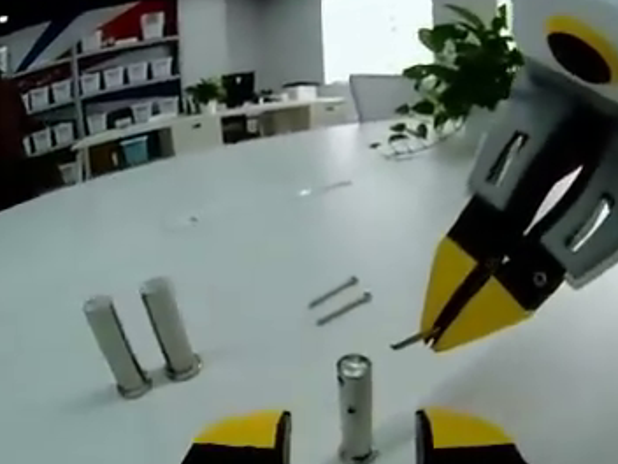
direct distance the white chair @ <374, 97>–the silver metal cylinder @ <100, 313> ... 141.4 cm
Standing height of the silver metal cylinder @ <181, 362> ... 6.4 cm
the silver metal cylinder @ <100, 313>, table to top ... 6.4 cm
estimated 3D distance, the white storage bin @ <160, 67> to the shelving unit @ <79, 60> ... 121.0 cm
